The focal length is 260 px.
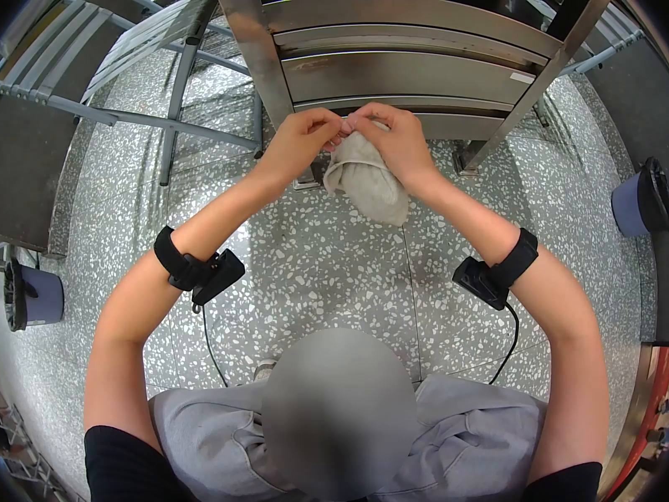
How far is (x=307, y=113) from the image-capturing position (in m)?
0.24

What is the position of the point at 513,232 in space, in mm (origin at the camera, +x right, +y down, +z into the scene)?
(165, -17, 195)

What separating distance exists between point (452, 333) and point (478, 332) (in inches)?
2.74

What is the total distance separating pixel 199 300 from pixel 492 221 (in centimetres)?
31.5

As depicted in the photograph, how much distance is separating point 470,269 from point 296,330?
15.66 inches

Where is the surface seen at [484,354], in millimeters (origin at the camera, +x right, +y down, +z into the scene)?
(358, 245, 504)

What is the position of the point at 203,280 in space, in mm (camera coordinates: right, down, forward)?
(-133, 30, 236)

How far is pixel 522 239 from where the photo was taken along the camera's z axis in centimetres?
18.2

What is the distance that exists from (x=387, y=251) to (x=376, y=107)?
35.5 cm

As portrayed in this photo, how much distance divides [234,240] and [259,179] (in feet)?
1.32

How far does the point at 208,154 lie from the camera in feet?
2.03

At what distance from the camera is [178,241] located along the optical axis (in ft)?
0.66

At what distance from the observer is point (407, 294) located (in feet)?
1.76

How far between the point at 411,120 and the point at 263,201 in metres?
0.17

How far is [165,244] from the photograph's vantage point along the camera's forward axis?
0.20m

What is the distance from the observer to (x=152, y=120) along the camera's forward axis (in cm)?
41.1

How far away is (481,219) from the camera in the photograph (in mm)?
209

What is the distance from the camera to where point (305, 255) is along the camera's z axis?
22.01 inches
